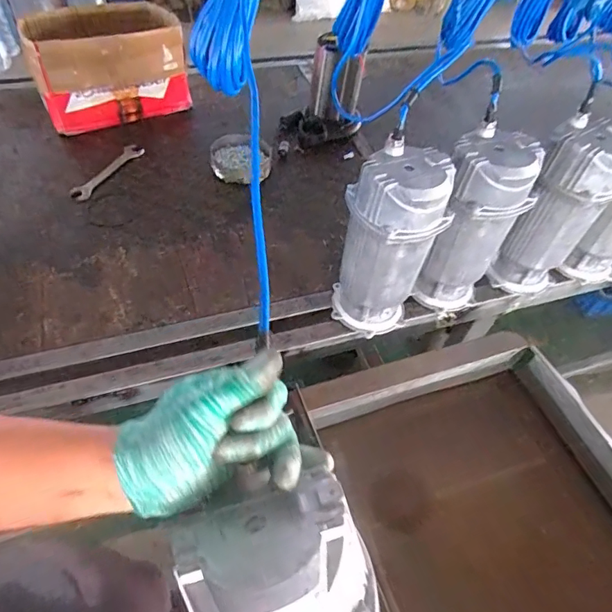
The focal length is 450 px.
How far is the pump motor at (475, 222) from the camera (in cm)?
73.2
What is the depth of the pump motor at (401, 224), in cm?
69.7
